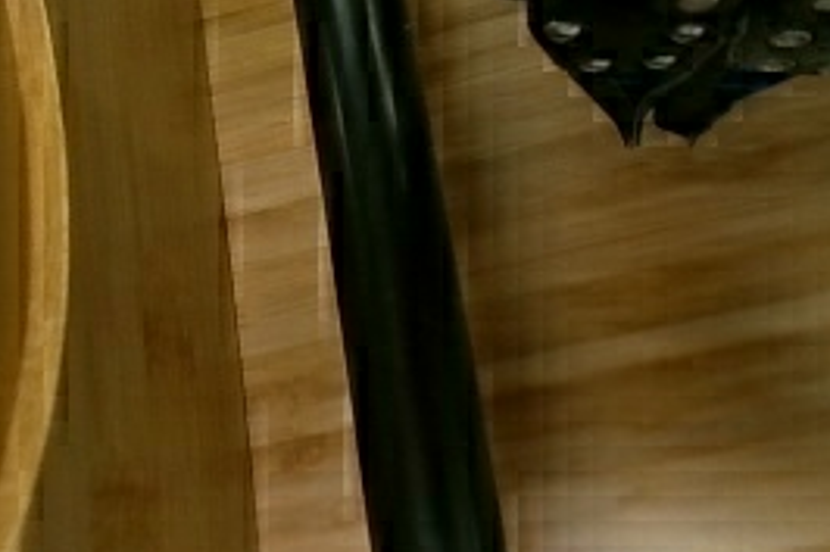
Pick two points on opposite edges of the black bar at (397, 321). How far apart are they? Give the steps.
Actual span ≈ 2.1 cm
Opposite edges: (343, 329), (464, 313)
Span in pixels = √((464 - 343)² + (329 - 313)²) = 122 px
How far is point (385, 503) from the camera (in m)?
0.154
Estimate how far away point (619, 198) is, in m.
0.228
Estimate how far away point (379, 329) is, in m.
0.162
